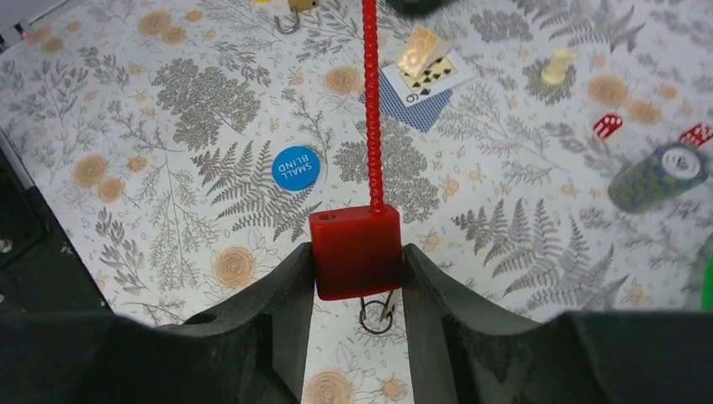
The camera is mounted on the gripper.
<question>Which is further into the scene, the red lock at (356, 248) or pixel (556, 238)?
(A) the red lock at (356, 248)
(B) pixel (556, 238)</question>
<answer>(B)</answer>
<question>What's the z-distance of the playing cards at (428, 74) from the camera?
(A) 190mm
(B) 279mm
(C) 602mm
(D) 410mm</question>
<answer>(D)</answer>
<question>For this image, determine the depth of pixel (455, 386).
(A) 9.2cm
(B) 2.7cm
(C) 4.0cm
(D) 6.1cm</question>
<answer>(D)</answer>
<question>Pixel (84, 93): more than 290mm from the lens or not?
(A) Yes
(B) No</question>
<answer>(A)</answer>
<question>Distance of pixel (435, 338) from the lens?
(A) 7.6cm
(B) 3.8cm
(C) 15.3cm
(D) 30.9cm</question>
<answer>(A)</answer>
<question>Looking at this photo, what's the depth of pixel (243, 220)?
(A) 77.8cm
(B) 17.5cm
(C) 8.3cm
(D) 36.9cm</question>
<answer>(D)</answer>
